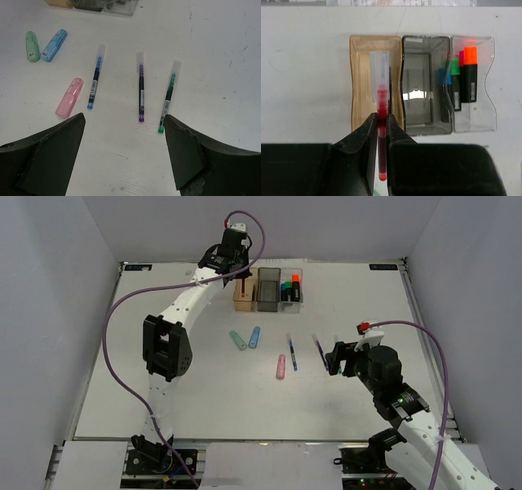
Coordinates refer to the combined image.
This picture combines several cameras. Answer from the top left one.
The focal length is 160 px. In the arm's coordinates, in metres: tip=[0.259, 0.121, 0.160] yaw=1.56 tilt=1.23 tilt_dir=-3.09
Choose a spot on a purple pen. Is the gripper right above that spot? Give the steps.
Purple pen: at (141, 88)
Going straight down, the gripper lands at: (140, 136)
Offset right in the picture ≈ 0.003 m
Offset up in the picture ≈ 0.088 m
Picture right, in the arm's axes = (cos(yaw), sin(yaw)) = (cos(1.56), sin(1.56)) = (0.011, 1.000)
Picture up, in the arm's axes = (-sin(yaw), cos(yaw)) = (-1.000, 0.011)
Move = offset right · picture right + offset up · picture up = 0.003 · (0.011, 1.000) + 0.088 · (-1.000, 0.011) = (-0.088, 0.004) m
Goal = tip + move = (0.259, 0.121) + (-0.088, 0.004) = (0.171, 0.125) m
Length of the move = √((-0.088)² + 0.004²) = 0.088 m
Lined up (within 0.02 m)? 0.088 ≥ 0.02, so no
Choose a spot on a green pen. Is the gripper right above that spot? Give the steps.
Green pen: at (168, 98)
Going straight down, the gripper lands at: (140, 136)
Offset right in the picture ≈ 0.051 m
Offset up in the picture ≈ 0.066 m
Picture right, in the arm's axes = (cos(yaw), sin(yaw)) = (cos(1.56), sin(1.56)) = (0.011, 1.000)
Picture up, in the arm's axes = (-sin(yaw), cos(yaw)) = (-1.000, 0.011)
Move = offset right · picture right + offset up · picture up = 0.051 · (0.011, 1.000) + 0.066 · (-1.000, 0.011) = (-0.065, 0.052) m
Goal = tip + move = (0.259, 0.121) + (-0.065, 0.052) = (0.194, 0.173) m
Length of the move = √((-0.065)² + 0.052²) = 0.083 m
Lined up (within 0.02 m)? 0.083 ≥ 0.02, so no
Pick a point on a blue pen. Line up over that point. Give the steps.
Blue pen: at (95, 83)
Going straight down, the gripper lands at: (140, 136)
Offset right in the picture ≈ -0.088 m
Offset up in the picture ≈ 0.102 m
Picture right, in the arm's axes = (cos(yaw), sin(yaw)) = (cos(1.56), sin(1.56)) = (0.011, 1.000)
Picture up, in the arm's axes = (-sin(yaw), cos(yaw)) = (-1.000, 0.011)
Move = offset right · picture right + offset up · picture up = -0.088 · (0.011, 1.000) + 0.102 · (-1.000, 0.011) = (-0.103, -0.087) m
Goal = tip + move = (0.259, 0.121) + (-0.103, -0.087) = (0.156, 0.034) m
Length of the move = √((-0.103)² + (-0.087)²) = 0.135 m
Lined up before the move (within 0.02 m)? 0.135 ≥ 0.02, so no
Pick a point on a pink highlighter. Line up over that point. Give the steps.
Pink highlighter: at (69, 98)
Going straight down, the gripper lands at: (140, 136)
Offset right in the picture ≈ -0.138 m
Offset up in the picture ≈ 0.075 m
Picture right, in the arm's axes = (cos(yaw), sin(yaw)) = (cos(1.56), sin(1.56)) = (0.011, 1.000)
Picture up, in the arm's axes = (-sin(yaw), cos(yaw)) = (-1.000, 0.011)
Move = offset right · picture right + offset up · picture up = -0.138 · (0.011, 1.000) + 0.075 · (-1.000, 0.011) = (-0.077, -0.137) m
Goal = tip + move = (0.259, 0.121) + (-0.077, -0.137) = (0.182, -0.016) m
Length of the move = √((-0.077)² + (-0.137)²) = 0.157 m
Lined up before the move (within 0.02 m)? 0.157 ≥ 0.02, so no
